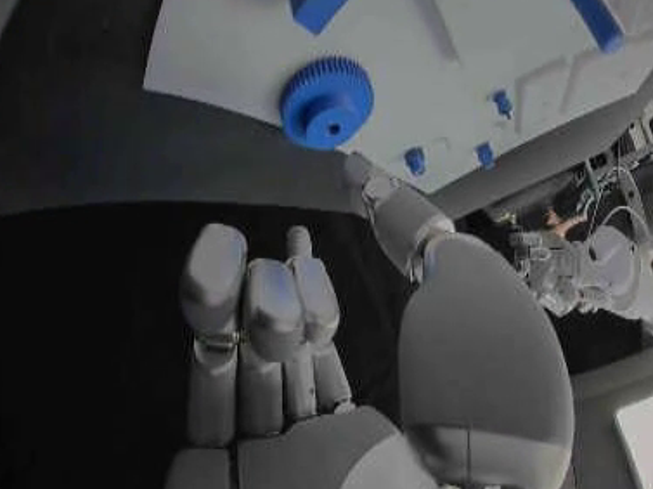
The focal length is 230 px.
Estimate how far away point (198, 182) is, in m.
0.170
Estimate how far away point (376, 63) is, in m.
0.121
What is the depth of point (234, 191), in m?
0.204
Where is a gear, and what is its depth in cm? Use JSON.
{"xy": [329, 101], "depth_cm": 11.9}
